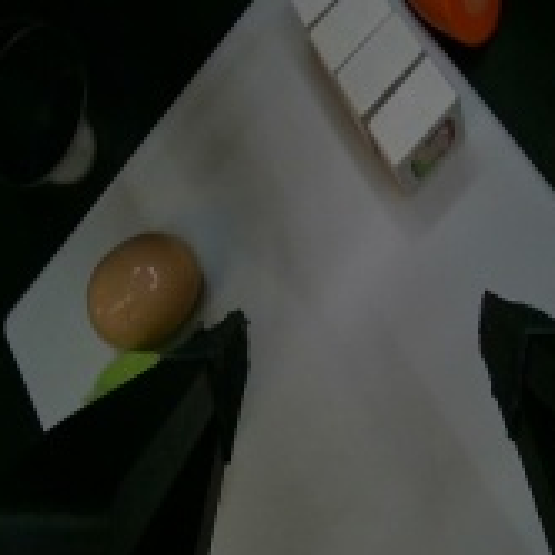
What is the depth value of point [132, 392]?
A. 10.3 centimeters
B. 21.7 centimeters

A

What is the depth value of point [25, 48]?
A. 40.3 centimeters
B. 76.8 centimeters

A

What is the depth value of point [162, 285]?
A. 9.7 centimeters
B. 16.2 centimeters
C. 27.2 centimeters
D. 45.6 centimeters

C

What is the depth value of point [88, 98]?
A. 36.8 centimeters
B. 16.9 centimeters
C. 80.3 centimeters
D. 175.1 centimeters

A

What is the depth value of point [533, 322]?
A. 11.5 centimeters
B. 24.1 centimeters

A

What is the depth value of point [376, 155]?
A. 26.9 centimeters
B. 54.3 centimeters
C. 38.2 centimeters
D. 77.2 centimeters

A

